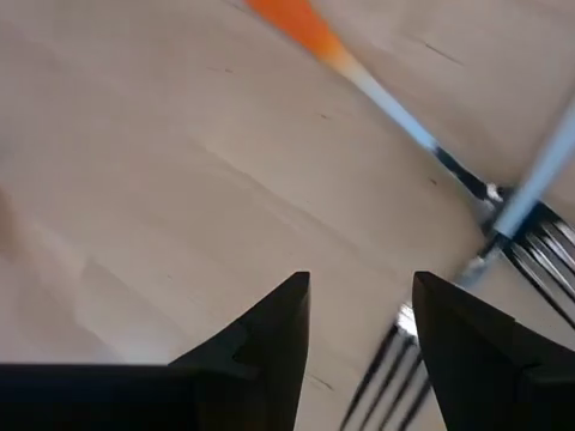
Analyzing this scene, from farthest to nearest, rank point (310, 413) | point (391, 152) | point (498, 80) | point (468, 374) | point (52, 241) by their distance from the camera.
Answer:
1. point (52, 241)
2. point (310, 413)
3. point (391, 152)
4. point (498, 80)
5. point (468, 374)

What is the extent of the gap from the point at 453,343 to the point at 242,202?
115 mm

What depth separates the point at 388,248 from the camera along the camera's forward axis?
0.146 m

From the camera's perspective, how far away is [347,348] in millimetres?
163

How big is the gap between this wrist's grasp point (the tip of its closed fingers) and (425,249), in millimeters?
45

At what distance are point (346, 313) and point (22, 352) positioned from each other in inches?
9.70

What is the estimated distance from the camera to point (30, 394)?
0.123 ft

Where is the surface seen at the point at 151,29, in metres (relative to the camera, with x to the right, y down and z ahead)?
(-0.060, -0.082, 0.178)

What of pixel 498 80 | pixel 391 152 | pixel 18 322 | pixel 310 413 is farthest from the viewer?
pixel 18 322

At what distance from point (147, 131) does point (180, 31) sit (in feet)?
0.157

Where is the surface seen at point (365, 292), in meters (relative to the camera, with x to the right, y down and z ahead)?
(0.032, 0.031, 0.154)

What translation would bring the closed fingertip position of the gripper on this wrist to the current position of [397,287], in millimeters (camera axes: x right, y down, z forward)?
(22, 8, 40)

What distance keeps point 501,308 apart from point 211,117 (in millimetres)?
139

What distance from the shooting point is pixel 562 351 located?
59mm

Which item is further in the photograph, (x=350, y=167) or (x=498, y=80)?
(x=350, y=167)

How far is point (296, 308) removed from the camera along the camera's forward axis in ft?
0.264

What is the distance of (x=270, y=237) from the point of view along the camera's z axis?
0.558 ft

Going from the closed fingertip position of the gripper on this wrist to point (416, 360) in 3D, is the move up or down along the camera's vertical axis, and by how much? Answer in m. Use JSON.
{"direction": "down", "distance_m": 0.037}

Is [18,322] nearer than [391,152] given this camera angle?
No

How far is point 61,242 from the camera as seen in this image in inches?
9.37

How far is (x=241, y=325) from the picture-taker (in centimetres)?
7.3

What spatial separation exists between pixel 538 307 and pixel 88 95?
0.727ft

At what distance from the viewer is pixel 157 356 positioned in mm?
219

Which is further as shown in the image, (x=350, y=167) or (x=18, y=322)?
(x=18, y=322)

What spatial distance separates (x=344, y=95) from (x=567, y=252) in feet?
0.307

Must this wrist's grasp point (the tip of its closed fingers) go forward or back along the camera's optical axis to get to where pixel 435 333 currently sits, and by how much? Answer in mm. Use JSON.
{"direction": "back", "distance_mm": 22}

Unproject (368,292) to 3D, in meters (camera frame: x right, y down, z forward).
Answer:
(0.033, 0.031, 0.154)
